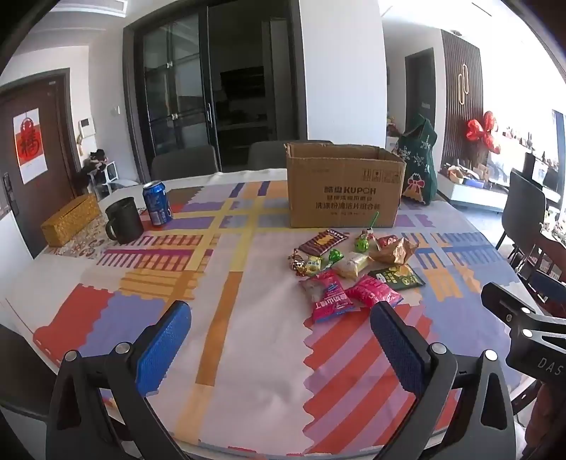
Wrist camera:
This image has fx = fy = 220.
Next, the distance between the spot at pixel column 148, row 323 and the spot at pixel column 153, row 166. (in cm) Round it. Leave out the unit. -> 96
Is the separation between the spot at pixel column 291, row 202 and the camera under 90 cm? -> yes
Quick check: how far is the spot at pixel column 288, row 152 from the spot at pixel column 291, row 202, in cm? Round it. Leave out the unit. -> 10
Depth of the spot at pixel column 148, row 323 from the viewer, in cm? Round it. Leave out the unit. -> 26
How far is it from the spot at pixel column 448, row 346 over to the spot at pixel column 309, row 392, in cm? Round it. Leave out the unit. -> 19
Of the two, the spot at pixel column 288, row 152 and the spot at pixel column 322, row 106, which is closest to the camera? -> spot at pixel column 288, row 152
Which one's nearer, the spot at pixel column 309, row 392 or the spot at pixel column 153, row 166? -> spot at pixel column 309, row 392
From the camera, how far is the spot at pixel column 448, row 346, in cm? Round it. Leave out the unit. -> 19
